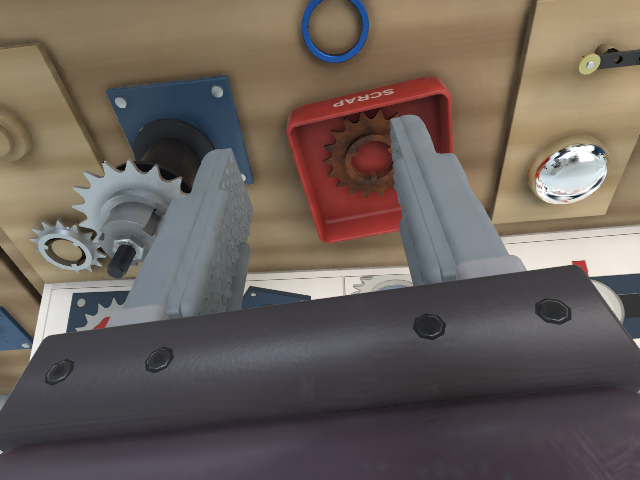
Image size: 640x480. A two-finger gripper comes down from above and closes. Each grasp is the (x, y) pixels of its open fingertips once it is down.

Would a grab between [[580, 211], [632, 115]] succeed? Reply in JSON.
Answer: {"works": false, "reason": "slips"}

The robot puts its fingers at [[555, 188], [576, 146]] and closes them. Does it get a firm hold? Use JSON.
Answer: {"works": false, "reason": "too_narrow"}

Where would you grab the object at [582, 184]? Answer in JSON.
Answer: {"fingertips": [[521, 199], [615, 134]]}

